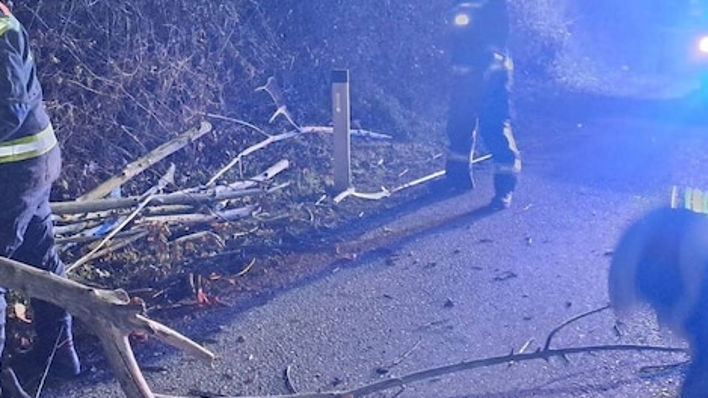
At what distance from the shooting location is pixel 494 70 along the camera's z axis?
7879 mm

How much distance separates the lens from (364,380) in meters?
4.67

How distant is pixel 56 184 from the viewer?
7.17m

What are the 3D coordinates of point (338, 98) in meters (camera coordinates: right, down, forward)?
(-0.14, -0.88, 7.76)

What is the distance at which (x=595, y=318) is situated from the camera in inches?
215

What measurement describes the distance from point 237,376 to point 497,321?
1.67 meters

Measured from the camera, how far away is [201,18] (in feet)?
30.4

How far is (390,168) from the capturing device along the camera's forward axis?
8.93 metres

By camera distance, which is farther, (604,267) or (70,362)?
(604,267)

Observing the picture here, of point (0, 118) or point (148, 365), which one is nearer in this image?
point (0, 118)

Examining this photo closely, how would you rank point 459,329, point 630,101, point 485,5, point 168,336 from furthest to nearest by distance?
point 630,101, point 485,5, point 459,329, point 168,336

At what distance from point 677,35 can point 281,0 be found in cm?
506

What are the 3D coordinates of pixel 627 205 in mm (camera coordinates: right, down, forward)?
(2256, 60, 7595)

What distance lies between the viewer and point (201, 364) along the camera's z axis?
476cm

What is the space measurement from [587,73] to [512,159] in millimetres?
7071

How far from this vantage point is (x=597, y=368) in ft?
16.0

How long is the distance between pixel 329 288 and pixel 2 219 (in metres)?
2.46

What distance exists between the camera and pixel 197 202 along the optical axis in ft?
23.0

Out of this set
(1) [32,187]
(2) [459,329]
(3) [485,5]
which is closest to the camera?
(1) [32,187]

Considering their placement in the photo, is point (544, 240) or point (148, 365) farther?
point (544, 240)

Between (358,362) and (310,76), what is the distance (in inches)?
248

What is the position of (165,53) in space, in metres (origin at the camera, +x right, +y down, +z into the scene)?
(-1.85, -1.43, 8.52)

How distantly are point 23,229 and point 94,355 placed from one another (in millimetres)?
1032
